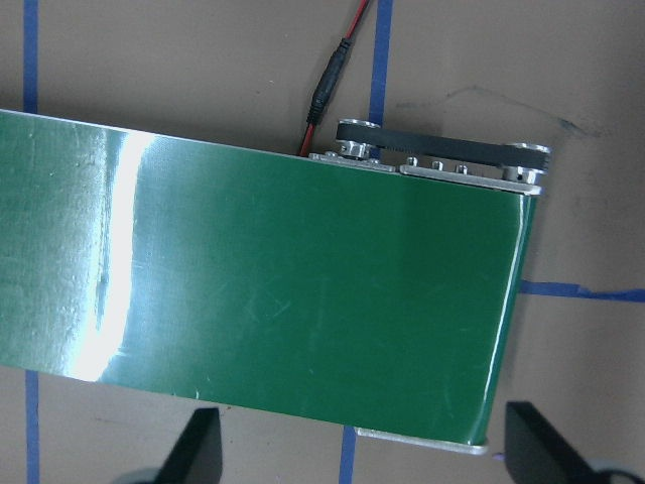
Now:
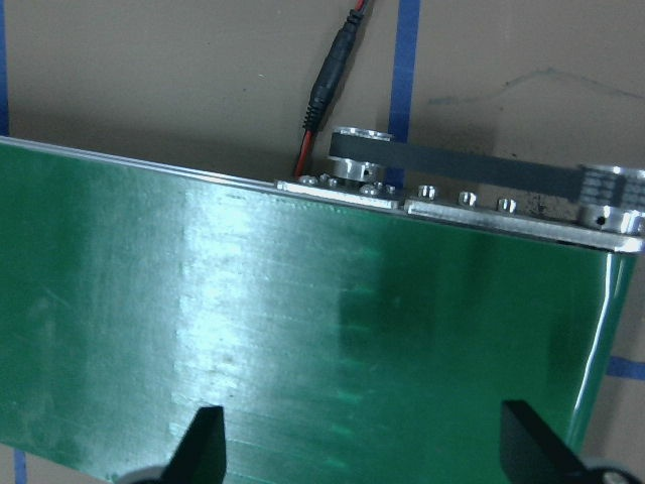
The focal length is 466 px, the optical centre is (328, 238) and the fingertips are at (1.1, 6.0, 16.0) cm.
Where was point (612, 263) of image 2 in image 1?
[523, 202]
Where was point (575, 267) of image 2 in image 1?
[504, 205]
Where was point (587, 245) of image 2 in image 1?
[510, 190]
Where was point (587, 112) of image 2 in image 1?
[499, 114]
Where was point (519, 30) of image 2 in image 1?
[455, 60]
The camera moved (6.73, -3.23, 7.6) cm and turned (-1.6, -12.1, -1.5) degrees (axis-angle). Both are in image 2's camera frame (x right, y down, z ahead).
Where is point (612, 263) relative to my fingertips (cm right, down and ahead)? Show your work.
Same point in image 1: (523, 202)
Lens distortion: small
Without the rotation = (523, 202) rotated by (1.6, 12.1, 1.5) degrees = (654, 191)
Shift in y = 191 - 263 = -72 px
Pixels from centre = 191 - 238 = -47 px
Depth = (focal length · move down - pixels from centre · move ahead) / shift = (466 · (-3.23) - (-47) · 7.6) / (-72) = (-1505.18 - (-357.2)) / (-72) = -1147.98 / (-72) = 15.9 cm
Right of the camera = (x - centre x) · depth / focal length = (612 - 328) · 15.9 / 466 = 9.7 cm
Down from the camera = (y - centre y) · depth / focal length = (263 - 238) · 15.9 / 466 = 0.9 cm
From the fingertips = (right, down, depth) - fingertips = (9.7, 0.9, 15.9) - (1.1, 6.0, 16.0) = (8.6, -5.1, -0.1) cm
If I closed now, would that point be between the fingertips? no
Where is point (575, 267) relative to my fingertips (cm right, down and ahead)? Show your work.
Same point in image 1: (504, 205)
Lens distortion: small
Without the rotation = (504, 205) rotated by (1.6, 12.1, 1.5) degrees = (630, 194)
Shift in y = 194 - 267 = -73 px
Pixels from centre = 194 - 238 = -44 px
Depth = (focal length · move down - pixels from centre · move ahead) / shift = (466 · (-3.23) - (-44) · 7.6) / (-73) = (-1505.18 - (-334.4)) / (-73) = -1170.78 / (-73) = 16.0 cm
Right of the camera = (x - centre x) · depth / focal length = (575 - 328) · 16.0 / 466 = 8.5 cm
Down from the camera = (y - centre y) · depth / focal length = (267 - 238) · 16.0 / 466 = 1.0 cm
From the fingertips = (right, down, depth) - fingertips = (8.5, 1.0, 16.0) - (1.1, 6.0, 16.0) = (7.4, -5.0, 0.0) cm
If I closed now, would that point be between the fingertips? no
